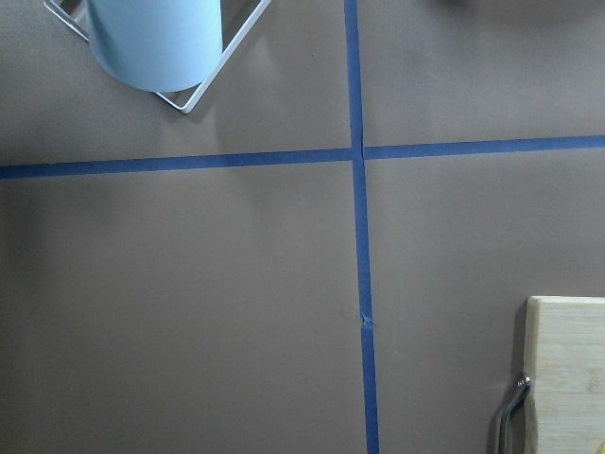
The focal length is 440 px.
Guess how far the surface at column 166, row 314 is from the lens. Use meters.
approximately 0.348 meters

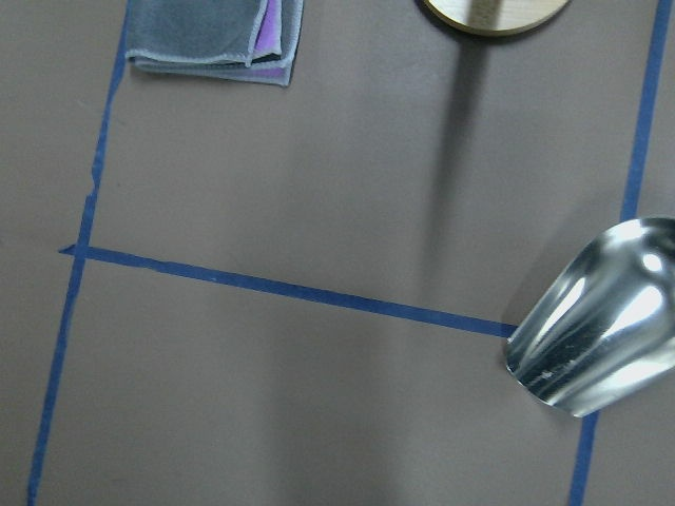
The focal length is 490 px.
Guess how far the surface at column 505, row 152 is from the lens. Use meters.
approximately 0.358 meters

